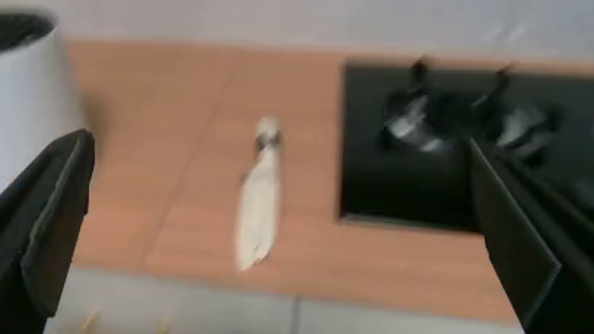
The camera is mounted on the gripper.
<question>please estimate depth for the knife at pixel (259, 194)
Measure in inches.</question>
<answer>It's about 20.0 inches away.</answer>
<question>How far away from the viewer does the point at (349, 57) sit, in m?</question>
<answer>Estimated at 0.793 meters.</answer>
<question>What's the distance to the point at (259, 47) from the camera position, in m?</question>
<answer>The depth is 0.816 meters.</answer>
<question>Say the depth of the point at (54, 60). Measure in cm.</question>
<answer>Maybe 45.7 centimeters.</answer>
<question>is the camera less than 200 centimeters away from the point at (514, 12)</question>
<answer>yep</answer>
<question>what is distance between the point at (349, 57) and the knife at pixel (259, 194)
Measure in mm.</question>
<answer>Around 376 millimeters, point to point.</answer>
